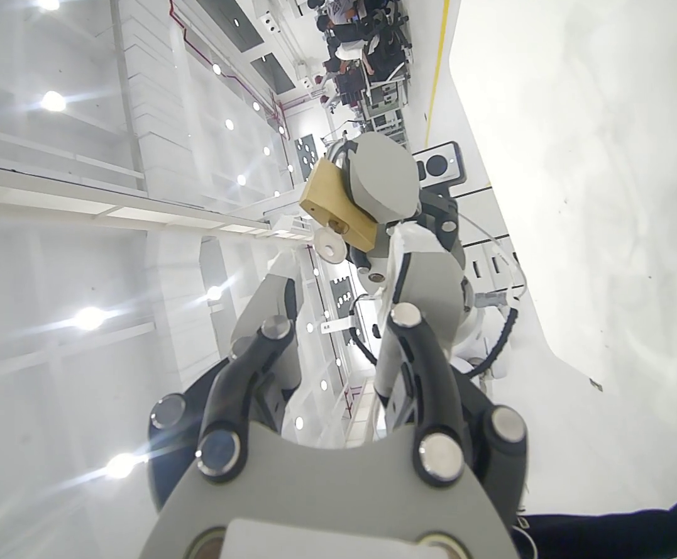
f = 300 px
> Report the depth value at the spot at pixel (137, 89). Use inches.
139.9in
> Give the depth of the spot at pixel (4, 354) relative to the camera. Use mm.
2169mm
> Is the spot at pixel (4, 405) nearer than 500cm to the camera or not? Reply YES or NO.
YES
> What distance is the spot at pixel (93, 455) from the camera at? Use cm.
267.9cm
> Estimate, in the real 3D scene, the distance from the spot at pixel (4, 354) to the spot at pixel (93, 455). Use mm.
1226mm
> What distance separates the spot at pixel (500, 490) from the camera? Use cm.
7.8cm
